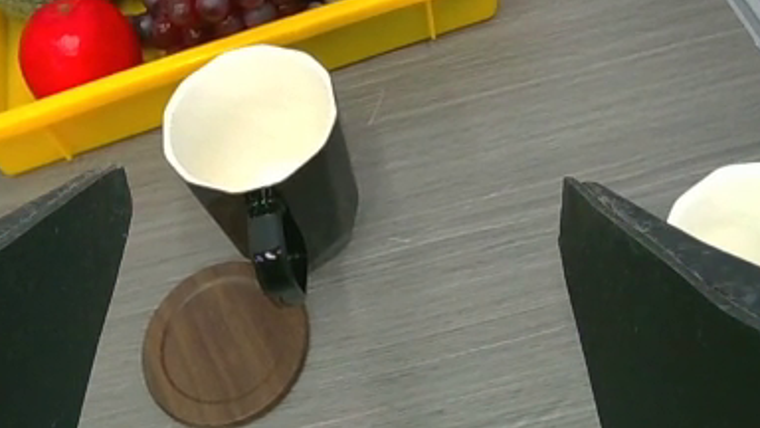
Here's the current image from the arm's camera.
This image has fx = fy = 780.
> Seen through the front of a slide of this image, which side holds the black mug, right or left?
Left.
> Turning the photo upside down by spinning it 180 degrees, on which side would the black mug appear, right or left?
Right.
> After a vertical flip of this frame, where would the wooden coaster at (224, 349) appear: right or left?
Left.
